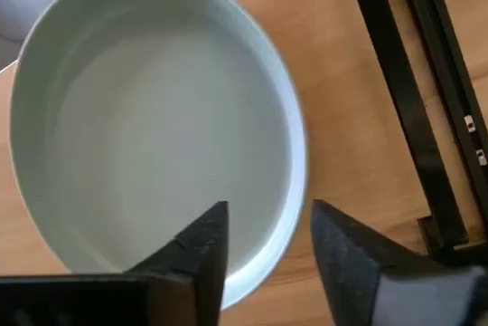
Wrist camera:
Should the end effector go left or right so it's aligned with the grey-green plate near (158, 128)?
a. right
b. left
b

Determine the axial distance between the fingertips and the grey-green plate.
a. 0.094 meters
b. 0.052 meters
a

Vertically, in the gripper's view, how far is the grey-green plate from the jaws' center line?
Up: 0.009 meters

